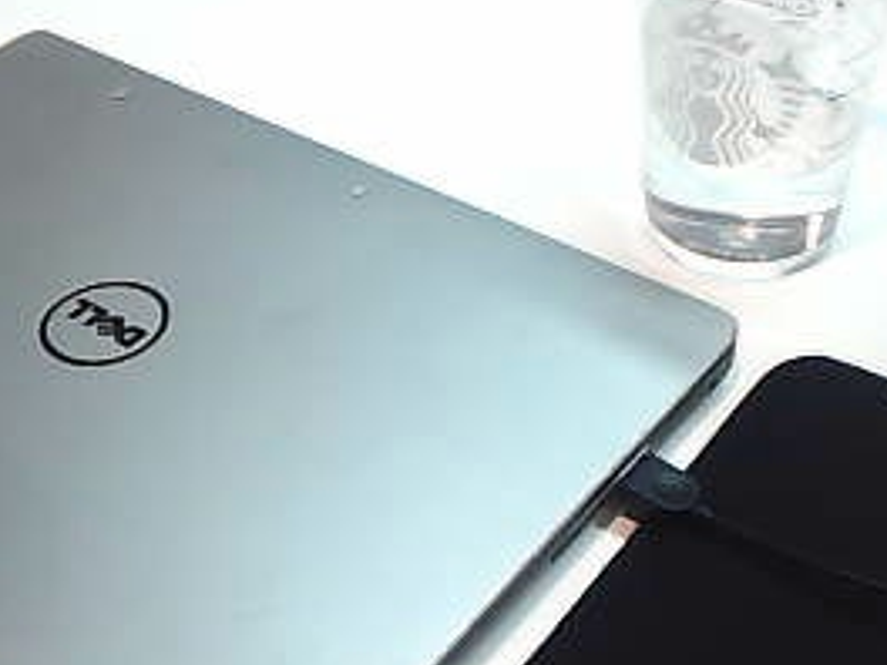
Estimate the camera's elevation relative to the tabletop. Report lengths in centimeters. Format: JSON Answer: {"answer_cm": 32}
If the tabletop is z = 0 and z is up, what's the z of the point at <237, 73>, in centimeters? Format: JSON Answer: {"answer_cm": 0}
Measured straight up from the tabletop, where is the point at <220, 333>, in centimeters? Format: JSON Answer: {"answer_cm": 2}
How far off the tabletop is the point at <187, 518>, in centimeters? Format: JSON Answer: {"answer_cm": 2}
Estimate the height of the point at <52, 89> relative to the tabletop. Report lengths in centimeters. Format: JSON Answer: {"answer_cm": 2}
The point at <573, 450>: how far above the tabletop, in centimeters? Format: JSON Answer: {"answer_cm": 2}
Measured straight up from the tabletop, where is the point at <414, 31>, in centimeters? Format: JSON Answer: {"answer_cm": 0}
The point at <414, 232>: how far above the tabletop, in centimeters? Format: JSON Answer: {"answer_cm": 2}
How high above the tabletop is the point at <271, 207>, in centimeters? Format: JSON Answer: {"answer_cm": 2}
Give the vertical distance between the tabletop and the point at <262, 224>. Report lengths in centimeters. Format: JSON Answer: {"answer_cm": 2}
